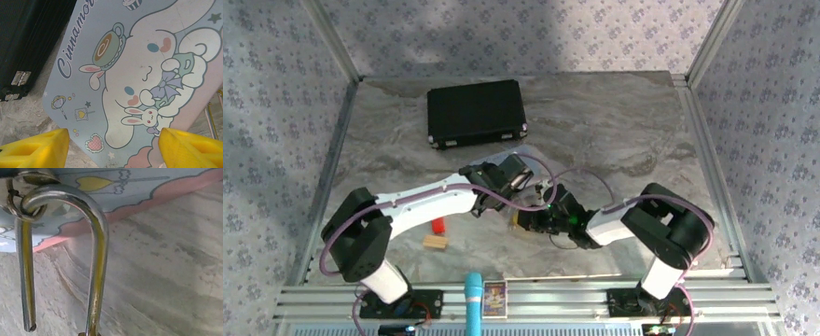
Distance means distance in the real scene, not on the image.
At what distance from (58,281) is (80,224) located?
4.0 centimetres

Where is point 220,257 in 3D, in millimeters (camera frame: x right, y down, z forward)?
(30, 2, 80)

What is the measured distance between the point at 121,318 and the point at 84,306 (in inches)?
0.85

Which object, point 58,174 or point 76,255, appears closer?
point 58,174

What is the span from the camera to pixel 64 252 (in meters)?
0.133

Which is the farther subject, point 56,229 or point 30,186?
point 56,229

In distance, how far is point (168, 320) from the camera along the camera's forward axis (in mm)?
90

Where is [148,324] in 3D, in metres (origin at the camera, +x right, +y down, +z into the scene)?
(0.012, 0.024, 0.096)

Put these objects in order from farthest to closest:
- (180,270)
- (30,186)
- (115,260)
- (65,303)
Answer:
(65,303) → (115,260) → (180,270) → (30,186)

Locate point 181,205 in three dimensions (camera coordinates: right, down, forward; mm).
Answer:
(21, -14, 90)

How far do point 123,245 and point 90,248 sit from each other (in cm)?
1.9

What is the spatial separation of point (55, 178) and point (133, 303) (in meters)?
0.053

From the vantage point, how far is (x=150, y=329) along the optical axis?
9.5cm

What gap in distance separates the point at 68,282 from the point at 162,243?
0.175 ft

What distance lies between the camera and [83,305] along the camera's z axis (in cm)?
12.1

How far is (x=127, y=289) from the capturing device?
4.08 inches

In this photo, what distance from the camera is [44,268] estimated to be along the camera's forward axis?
0.474 ft

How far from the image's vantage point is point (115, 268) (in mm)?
108

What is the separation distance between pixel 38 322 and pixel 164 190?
0.096 meters

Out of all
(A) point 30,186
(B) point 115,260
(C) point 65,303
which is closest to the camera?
(A) point 30,186

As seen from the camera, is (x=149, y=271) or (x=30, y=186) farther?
(x=149, y=271)

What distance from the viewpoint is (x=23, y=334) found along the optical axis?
15.6 cm

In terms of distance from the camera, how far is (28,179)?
0.216ft
